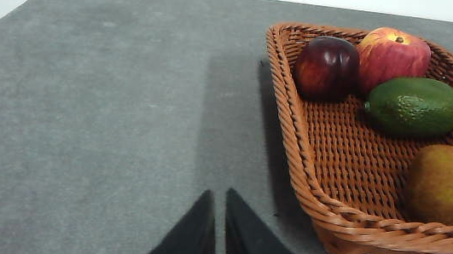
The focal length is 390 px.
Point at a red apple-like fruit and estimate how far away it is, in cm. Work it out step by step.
Location: (393, 55)
Edge pixels: (359, 65), (426, 44)
Span in pixels = sqrt((426 - 359)^2 + (65 - 44)^2) = 70 px
Real span: about 6.6 cm
Distance = focal length * real span / span in pixels = 390 * 6.6 / 70 = 36.8 cm
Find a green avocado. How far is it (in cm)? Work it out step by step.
Location: (412, 106)
Edge pixels: (413, 77), (413, 137)
Span in pixels = 137 - 77 = 60 px
Real span: about 5.3 cm
Distance = focal length * real span / span in pixels = 390 * 5.3 / 60 = 34.5 cm
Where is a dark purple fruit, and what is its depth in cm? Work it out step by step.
Location: (327, 67)
Edge pixels: (326, 37), (326, 101)
Span in pixels = 101 - 37 = 64 px
Real span: about 6.3 cm
Distance = focal length * real span / span in pixels = 390 * 6.3 / 64 = 38.4 cm
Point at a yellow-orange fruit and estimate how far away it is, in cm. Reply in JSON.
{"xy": [447, 185], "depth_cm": 24.6}
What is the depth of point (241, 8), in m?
0.649
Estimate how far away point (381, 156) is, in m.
0.332
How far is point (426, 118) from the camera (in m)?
0.327
